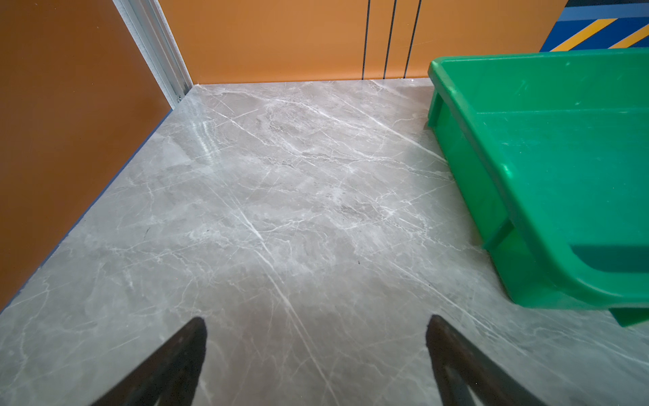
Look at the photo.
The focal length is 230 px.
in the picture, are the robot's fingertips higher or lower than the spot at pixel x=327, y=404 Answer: Higher
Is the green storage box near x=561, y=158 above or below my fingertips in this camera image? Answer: Above
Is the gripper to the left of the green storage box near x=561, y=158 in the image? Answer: Yes
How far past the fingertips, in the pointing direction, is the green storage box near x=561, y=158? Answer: 0.159m
